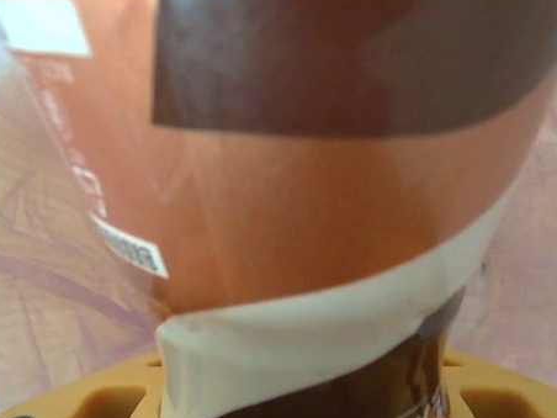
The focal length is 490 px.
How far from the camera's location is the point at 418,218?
49 millimetres

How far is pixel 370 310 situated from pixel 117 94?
1.32 inches

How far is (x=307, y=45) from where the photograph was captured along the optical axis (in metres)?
0.04

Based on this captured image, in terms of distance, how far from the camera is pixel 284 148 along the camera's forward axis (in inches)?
1.73

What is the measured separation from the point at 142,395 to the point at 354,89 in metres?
0.06

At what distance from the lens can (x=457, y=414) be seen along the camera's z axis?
6.6 centimetres

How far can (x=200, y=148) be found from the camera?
0.04 metres

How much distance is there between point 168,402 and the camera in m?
0.06

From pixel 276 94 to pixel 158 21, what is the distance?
0.038 ft

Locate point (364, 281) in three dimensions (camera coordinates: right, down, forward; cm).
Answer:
(0.9, 0.8, 5.1)

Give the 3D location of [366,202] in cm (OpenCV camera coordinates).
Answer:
(0.9, -0.1, 4.7)

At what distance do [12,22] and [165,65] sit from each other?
0.052 ft

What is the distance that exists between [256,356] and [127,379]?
1.29 inches

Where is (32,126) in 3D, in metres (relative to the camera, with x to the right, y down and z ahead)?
(-0.087, -0.029, 0.174)

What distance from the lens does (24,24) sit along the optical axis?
0.04m

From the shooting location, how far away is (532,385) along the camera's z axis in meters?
0.07

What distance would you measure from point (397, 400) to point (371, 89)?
0.119 feet

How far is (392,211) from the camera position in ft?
0.16
